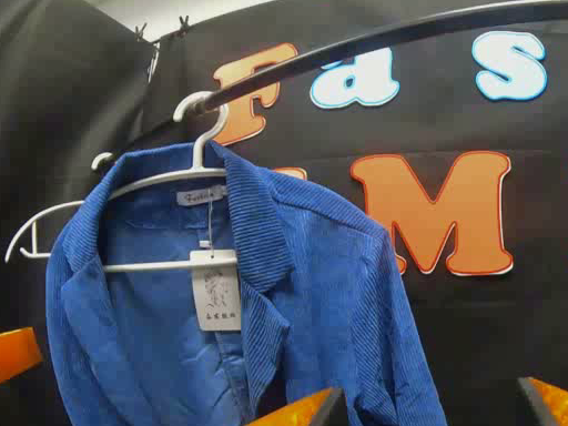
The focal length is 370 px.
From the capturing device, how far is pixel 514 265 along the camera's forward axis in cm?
70.0

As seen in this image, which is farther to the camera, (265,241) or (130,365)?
(130,365)

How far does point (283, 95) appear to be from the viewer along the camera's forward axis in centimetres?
99.2

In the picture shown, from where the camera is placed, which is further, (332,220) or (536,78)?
(536,78)

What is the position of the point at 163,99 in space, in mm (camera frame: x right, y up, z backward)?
(-441, 422, -1118)

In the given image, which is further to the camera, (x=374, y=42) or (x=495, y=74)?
(x=495, y=74)

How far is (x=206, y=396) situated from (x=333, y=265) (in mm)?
255

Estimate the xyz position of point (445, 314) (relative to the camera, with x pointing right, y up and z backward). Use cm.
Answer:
(37.6, -28.1, -76.1)

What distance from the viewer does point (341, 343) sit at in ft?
1.223

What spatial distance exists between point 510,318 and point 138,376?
2.635ft

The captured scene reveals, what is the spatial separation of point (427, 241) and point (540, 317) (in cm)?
36.4

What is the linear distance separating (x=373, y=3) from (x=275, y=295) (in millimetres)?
1081

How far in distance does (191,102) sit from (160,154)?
0.076 meters

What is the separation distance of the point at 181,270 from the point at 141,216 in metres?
0.087

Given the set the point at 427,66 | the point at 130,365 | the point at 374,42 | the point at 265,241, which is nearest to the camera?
the point at 374,42

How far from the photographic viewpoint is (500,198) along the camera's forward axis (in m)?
0.726

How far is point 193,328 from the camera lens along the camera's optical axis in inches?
16.33

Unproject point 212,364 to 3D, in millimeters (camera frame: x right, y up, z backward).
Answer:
(-103, -201, -402)

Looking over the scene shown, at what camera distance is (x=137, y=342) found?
0.427m

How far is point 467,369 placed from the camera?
2.377 ft

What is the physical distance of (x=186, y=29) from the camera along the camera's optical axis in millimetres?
1143

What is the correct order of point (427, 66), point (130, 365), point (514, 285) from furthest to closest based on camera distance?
point (427, 66), point (514, 285), point (130, 365)

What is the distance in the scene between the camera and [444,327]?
2.490ft
